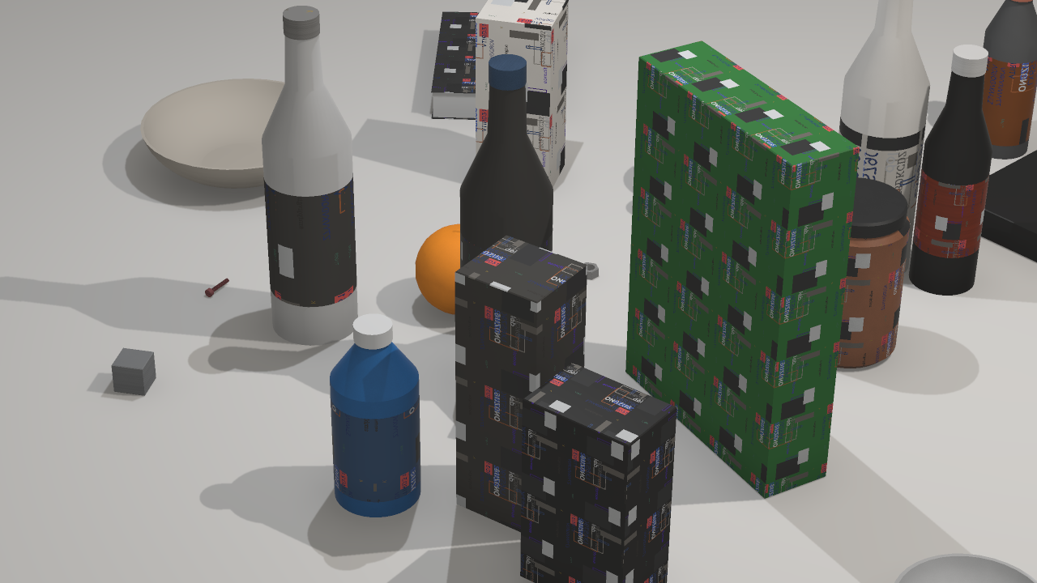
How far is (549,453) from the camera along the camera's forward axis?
1608 millimetres

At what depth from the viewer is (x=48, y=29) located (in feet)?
8.167

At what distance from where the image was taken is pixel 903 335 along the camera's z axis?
1.976 metres

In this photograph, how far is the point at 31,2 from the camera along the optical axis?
2.549 metres

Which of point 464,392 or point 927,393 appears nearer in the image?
point 464,392

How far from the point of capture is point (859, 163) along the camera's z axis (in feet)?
6.541

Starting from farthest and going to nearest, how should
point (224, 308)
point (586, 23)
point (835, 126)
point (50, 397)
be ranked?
point (586, 23) → point (835, 126) → point (224, 308) → point (50, 397)

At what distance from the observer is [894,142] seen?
1.974 metres

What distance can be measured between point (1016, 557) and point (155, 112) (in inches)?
38.76

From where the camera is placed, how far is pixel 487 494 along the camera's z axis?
1736 millimetres

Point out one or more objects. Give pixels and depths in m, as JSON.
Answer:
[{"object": "bottle", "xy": [375, 423], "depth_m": 1.700}, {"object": "block", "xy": [134, 372], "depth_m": 1.874}]

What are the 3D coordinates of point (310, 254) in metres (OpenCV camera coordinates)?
(-0.177, -0.031, 1.904)

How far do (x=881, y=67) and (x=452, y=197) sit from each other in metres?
0.456

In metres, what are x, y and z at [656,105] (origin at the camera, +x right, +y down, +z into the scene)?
(0.109, -0.146, 1.758)

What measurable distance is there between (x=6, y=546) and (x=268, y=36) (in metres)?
0.911

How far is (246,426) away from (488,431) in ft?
0.822

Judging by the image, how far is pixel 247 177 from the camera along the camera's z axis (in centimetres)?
213.3

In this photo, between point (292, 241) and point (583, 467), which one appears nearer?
point (583, 467)
